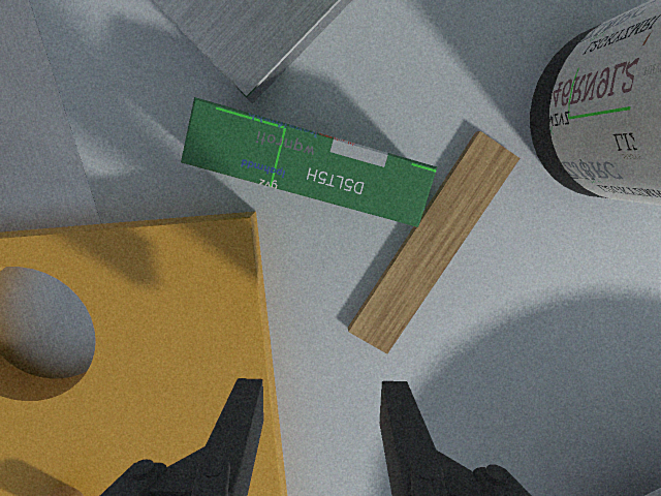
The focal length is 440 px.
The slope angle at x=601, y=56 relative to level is 90 deg.
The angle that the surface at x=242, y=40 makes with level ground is 0 deg.
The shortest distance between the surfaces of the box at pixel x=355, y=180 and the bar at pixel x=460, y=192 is 8 mm.
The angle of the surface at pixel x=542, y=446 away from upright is 90 deg.
